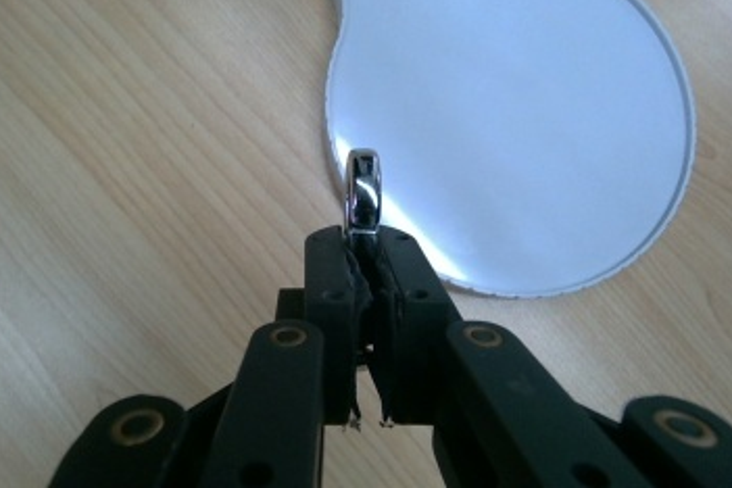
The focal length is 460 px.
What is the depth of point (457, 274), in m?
0.19
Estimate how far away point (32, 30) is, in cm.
21.2
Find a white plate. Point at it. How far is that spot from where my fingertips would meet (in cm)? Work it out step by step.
Where the fingertips would meet: pixel (354, 263), depth ≈ 11.2 cm
White plate: pixel (511, 90), depth ≈ 20.5 cm
Forward = object depth - fingertip depth = 20.5 - 11.2 = 9.3 cm
Right of the fingertips ≈ 7.9 cm
Down from the fingertips ≈ -7.3 cm
Distance = √(forward² + right² + down²) = √(9.3² + 7.9² + (-7.3)²) = 14.2 cm
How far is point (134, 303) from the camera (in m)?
0.20
